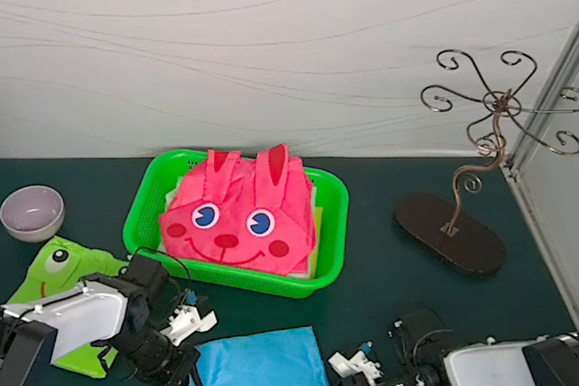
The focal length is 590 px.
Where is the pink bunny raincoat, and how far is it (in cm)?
(256, 213), 103.6 cm
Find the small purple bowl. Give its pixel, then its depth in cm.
(31, 214), 110.6 cm
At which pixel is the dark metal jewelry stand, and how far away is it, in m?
(432, 229), 1.106 m
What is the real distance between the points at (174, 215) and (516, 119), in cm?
57.4
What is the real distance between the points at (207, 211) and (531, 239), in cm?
62.7
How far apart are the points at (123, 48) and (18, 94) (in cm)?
23.1
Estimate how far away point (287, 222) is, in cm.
103.9
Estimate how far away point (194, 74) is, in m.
1.121
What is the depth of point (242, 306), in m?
1.057
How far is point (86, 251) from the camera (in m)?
1.076
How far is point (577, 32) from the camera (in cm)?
102.5
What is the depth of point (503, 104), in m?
0.871
